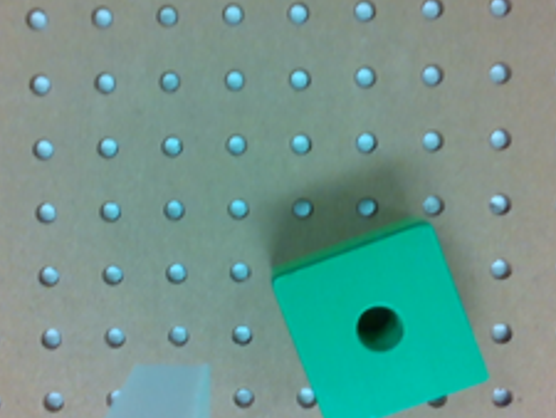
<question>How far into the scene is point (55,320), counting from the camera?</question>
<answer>I'd say 29.8 centimeters.</answer>
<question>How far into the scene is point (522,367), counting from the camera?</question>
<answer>I'd say 30.3 centimeters.</answer>
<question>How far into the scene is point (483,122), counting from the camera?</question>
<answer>I'd say 29.4 centimeters.</answer>
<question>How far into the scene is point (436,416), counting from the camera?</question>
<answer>I'd say 30.4 centimeters.</answer>
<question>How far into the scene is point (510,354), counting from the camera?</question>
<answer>I'd say 30.3 centimeters.</answer>
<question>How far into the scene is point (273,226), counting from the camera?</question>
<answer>I'd say 29.6 centimeters.</answer>
